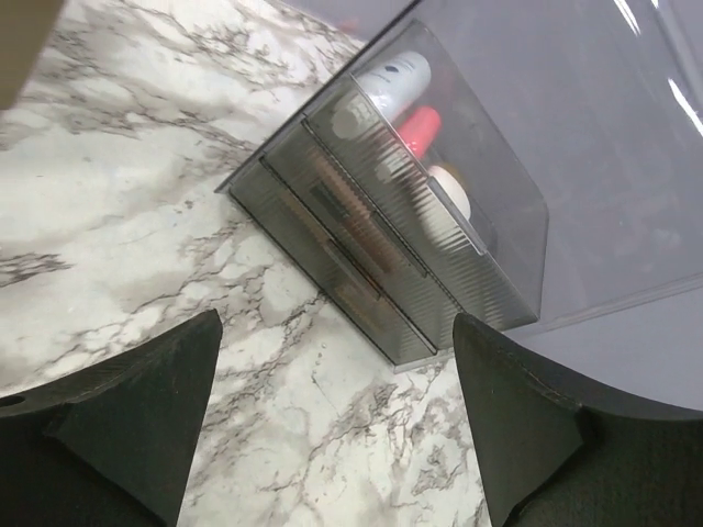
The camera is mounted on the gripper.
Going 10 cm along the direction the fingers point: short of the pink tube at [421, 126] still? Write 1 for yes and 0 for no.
1
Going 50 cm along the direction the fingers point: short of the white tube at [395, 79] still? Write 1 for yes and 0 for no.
0
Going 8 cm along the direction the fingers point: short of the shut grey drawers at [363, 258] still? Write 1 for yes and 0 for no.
1
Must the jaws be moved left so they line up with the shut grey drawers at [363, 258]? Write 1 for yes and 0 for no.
0
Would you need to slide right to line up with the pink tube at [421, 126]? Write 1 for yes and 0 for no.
1
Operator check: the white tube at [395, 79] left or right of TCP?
Right
